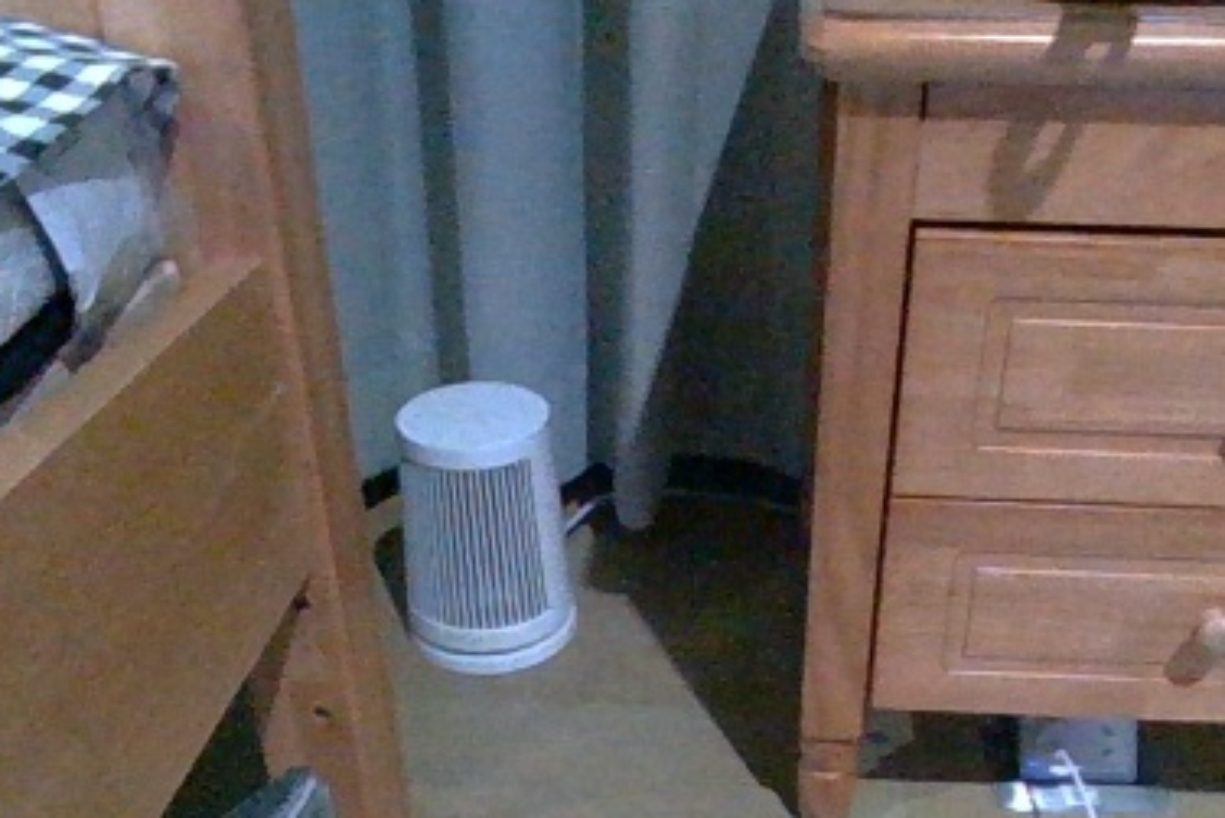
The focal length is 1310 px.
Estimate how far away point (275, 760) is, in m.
0.714
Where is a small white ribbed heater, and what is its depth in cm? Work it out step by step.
Pixel: (490, 594)
Edge pixels: (462, 387), (500, 671)
Apparent size = sqrt((500 - 462)^2 + (671 - 387)^2) = 287 px
Actual size ≈ 21.7 cm
Depth = focal length * actual size / apparent size = 1310 * 21.7 / 287 = 99.0 cm
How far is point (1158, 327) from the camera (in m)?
0.652
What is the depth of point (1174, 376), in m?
0.665
